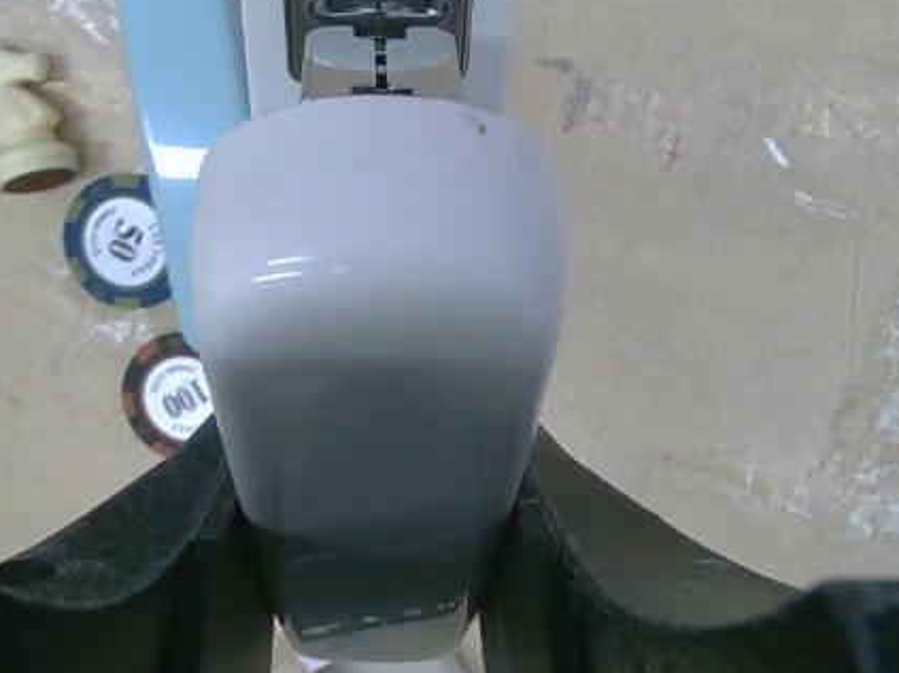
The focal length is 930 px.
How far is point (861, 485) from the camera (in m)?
0.254
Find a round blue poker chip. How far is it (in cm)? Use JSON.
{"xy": [117, 238], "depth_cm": 26.8}
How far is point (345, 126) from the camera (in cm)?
6.7
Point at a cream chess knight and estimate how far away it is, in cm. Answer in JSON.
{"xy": [22, 119], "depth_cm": 25.2}
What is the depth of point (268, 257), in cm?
6.3
